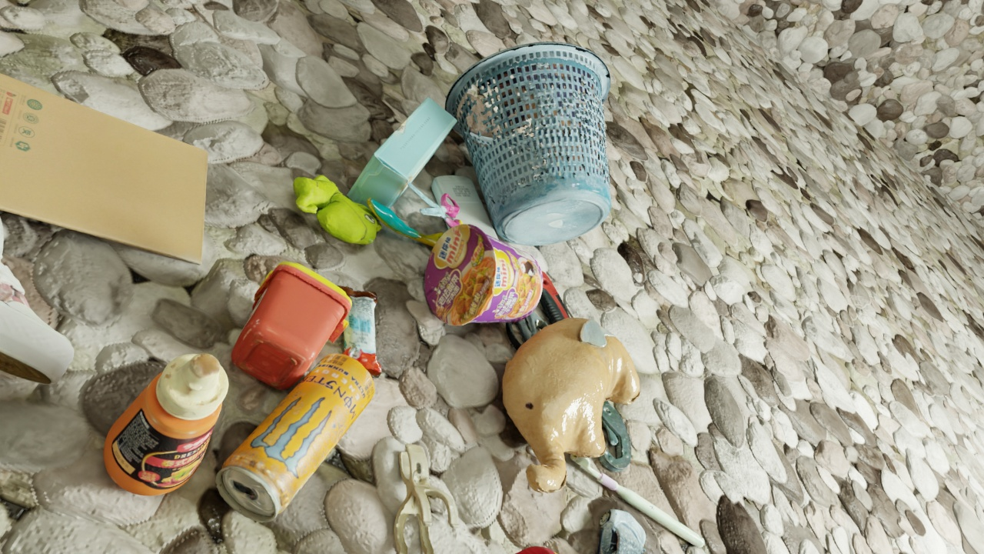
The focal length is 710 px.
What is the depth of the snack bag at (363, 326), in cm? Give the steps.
Endpoints: (367, 291), (373, 375)
True span ≈ 8.3 cm
Span in the image = √((373 - 367)² + (375 - 291)²) = 84 px
Depth = focal length · true span / span in the image = 710 · 8.3 / 84 = 70.2 cm
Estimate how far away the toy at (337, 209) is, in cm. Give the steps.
Endpoints: (293, 180), (373, 241)
True span ≈ 10.9 cm
Span in the image = √((373 - 293)² + (241 - 180)²) = 101 px
Depth = focal length · true span / span in the image = 710 · 10.9 / 101 = 76.6 cm
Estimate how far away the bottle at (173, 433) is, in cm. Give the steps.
Endpoints: (224, 369), (119, 487)
True span ≈ 10.7 cm
Span in the image = √((224 - 119)² + (487 - 369)²) = 158 px
Depth = focal length · true span / span in the image = 710 · 10.7 / 158 = 48.1 cm
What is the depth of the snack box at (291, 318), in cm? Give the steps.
Endpoints: (321, 275), (257, 380)
True span ≈ 10.6 cm
Span in the image = √((321 - 257)² + (380 - 275)²) = 123 px
Depth = focal length · true span / span in the image = 710 · 10.6 / 123 = 61.2 cm
